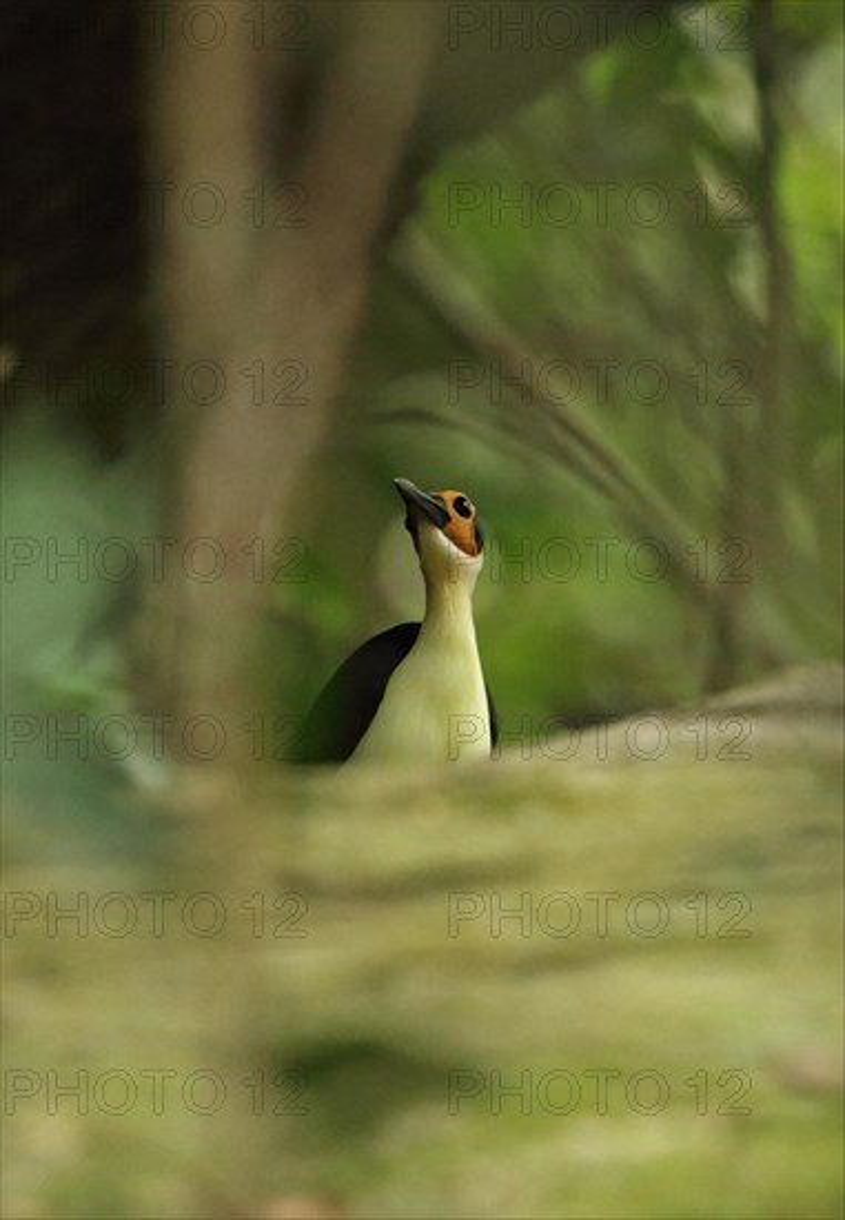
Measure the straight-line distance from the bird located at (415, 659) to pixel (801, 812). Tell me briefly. Roughly 0.27 m.
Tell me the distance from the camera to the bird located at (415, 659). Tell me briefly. Depth: 1.71 m.
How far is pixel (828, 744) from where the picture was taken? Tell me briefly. Its depth is about 1.73 m.
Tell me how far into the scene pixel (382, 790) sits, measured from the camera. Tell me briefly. Around 1.63 m.
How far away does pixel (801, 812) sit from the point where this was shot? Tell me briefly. Close to 1.66 m.
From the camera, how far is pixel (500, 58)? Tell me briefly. It's about 1.66 m away.
